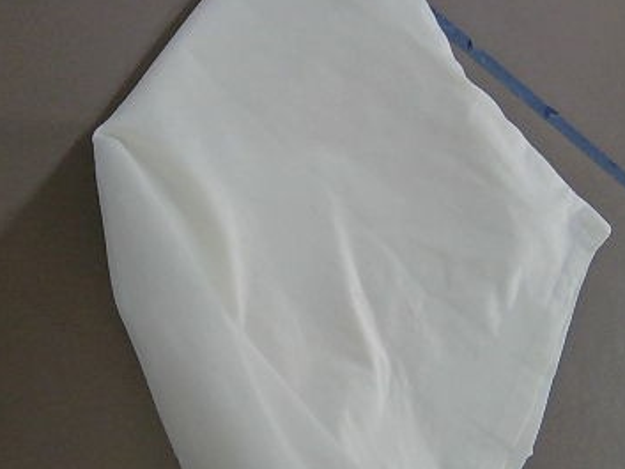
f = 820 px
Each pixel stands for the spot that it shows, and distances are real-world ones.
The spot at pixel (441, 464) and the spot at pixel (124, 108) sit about eleven inches from each other.
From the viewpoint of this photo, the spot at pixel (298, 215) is seventeen inches away.
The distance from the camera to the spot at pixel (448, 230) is nineteen inches.
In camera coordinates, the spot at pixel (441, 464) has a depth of nineteen inches.
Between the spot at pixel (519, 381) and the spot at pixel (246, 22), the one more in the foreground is the spot at pixel (246, 22).
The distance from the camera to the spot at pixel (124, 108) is fifteen inches.
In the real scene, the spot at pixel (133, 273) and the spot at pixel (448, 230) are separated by eight inches, point to point.
